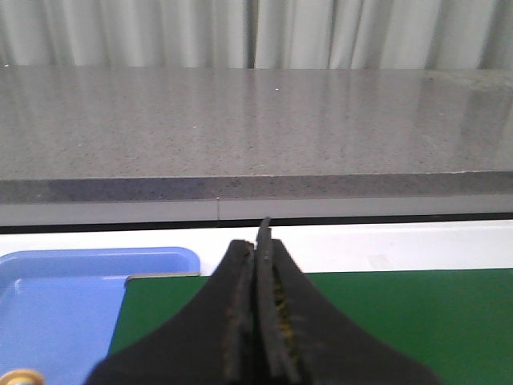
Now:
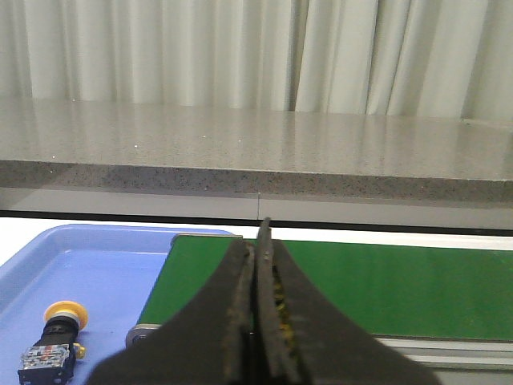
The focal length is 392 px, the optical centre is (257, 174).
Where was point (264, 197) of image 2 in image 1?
[223, 200]
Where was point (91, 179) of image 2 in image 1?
[32, 195]
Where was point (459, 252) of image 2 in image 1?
[415, 275]
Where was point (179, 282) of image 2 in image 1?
hidden
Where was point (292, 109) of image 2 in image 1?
[251, 65]
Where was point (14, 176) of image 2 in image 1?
out of view
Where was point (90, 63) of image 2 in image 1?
[20, 23]
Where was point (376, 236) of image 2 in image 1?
[336, 231]
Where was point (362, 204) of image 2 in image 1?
[323, 201]
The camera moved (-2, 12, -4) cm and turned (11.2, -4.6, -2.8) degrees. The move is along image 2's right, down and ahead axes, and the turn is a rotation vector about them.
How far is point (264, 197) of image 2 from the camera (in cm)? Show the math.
In image 1: (223, 200)
Lens distortion: small
With the camera's turn undone = (223, 200) rotated by (-11.2, 4.6, 2.8) degrees = (251, 278)
Parallax in y = 278 - 197 = 81 px
Pixels from centre = 278 - 174 = 104 px
Depth = (focal length * move down - pixels from centre * move ahead) / parallax = (392 * 12 - 104 * (-4)) / 81 = (4704 - (-416)) / 81 = 5120 / 81 = 63.2 cm
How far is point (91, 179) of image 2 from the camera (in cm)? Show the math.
In image 1: (32, 195)
Lens distortion: small
With the camera's turn undone = (32, 195) rotated by (-11.2, 4.6, 2.8) degrees = (64, 261)
Parallax in y = 261 - 179 = 82 px
Pixels from centre = 261 - 174 = 87 px
Depth = (focal length * move down - pixels from centre * move ahead) / parallax = (392 * 12 - 87 * (-4)) / 82 = (4704 - (-348)) / 82 = 5052 / 82 = 61.6 cm
